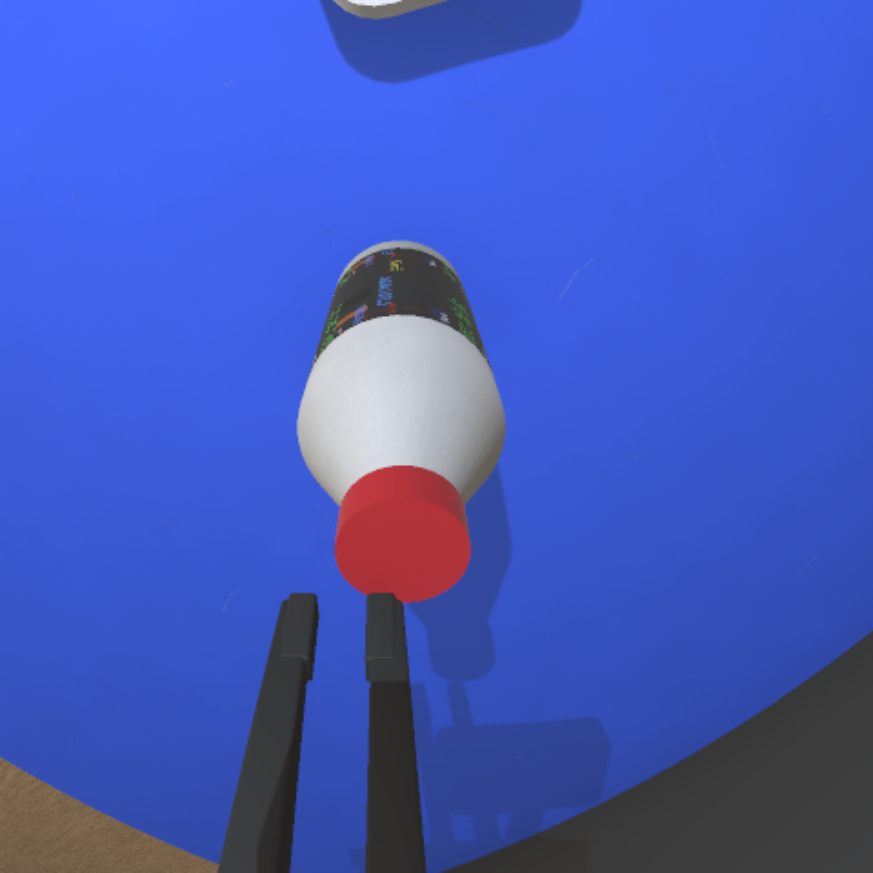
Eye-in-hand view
Taken left-right from the claw, the bottle is located 1.3 centimeters right.
In the photo, the point at (619, 693) is found to the right of the gripper.
Along where the gripper points, the separation between its tips and the bottle is 3.4 centimeters.
The displacement from the fingertips to the point at (166, 302) in the end-effector frame is 9.6 centimeters left, 1.1 centimeters up and 18.5 centimeters forward.
